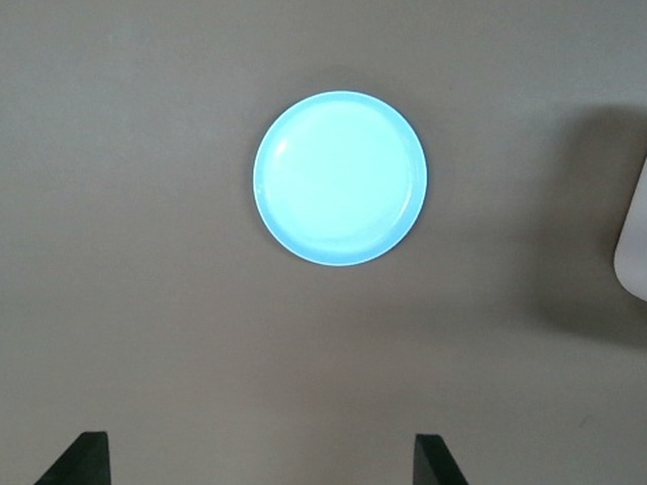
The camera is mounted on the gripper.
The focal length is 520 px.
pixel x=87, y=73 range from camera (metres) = 0.560
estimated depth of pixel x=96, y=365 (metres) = 0.609
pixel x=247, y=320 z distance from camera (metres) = 0.603
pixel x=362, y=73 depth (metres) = 0.565
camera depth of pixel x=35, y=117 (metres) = 0.566
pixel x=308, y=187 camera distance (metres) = 0.573
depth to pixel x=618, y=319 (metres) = 0.607
